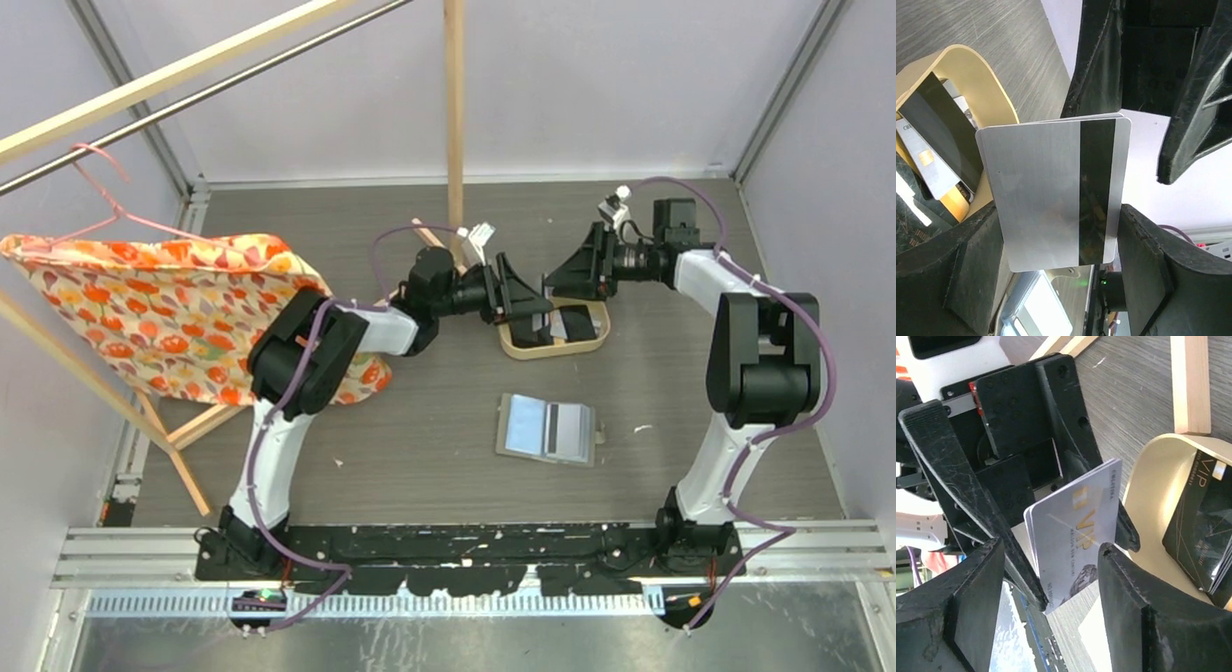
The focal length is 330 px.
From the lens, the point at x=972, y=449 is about 8 inches away.
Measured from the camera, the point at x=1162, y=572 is 9 inches away.
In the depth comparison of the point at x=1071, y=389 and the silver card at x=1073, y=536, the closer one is the silver card at x=1073, y=536.
